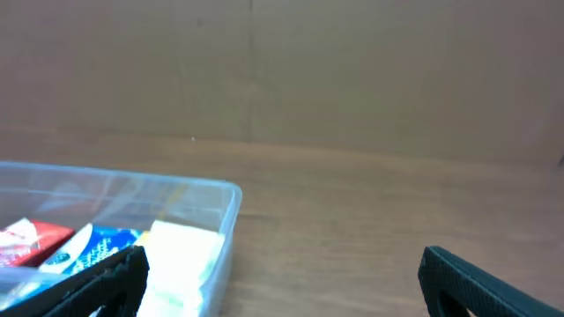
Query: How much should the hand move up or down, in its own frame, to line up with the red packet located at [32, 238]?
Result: Down by 130 mm.
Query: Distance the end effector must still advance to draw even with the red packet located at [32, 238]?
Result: 162 mm.
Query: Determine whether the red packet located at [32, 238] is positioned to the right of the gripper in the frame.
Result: Nope.
